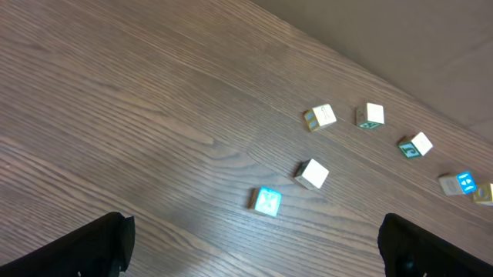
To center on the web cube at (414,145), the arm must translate right.
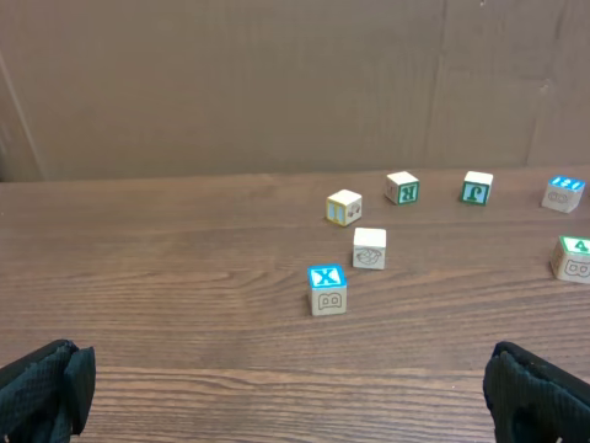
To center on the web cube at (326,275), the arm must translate right.
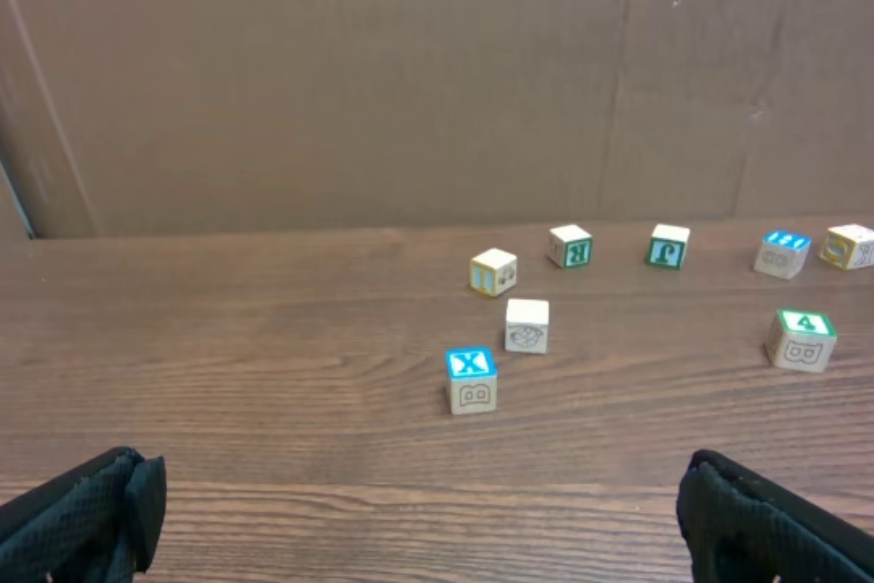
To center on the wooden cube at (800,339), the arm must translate right.
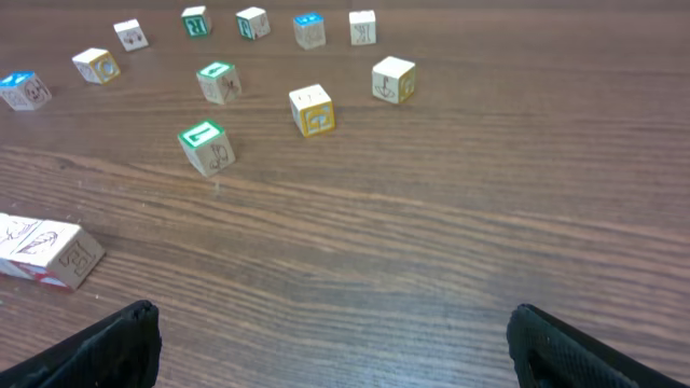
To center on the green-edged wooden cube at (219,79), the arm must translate left.
